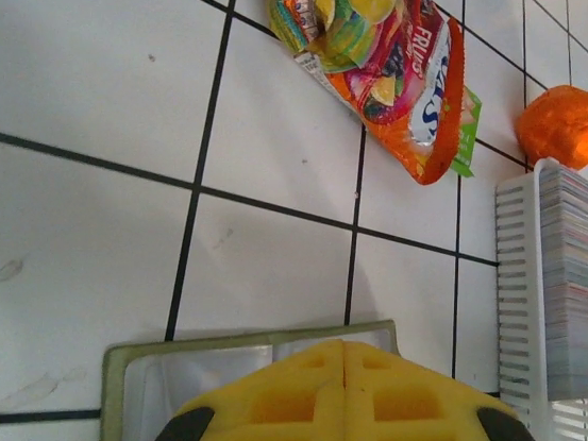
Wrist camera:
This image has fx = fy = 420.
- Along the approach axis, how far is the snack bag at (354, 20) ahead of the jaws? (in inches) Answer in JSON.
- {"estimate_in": 6.7}
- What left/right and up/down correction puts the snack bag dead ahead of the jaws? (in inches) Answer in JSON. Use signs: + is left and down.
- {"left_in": -0.3, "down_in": -2.5}
